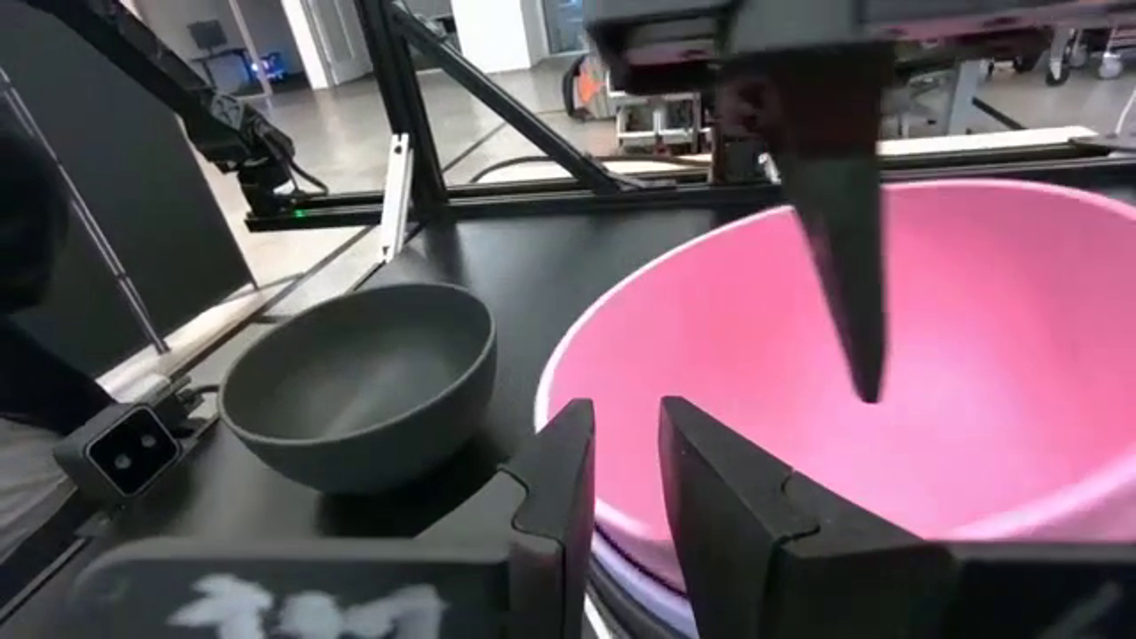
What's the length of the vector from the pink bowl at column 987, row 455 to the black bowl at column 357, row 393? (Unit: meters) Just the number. 0.325
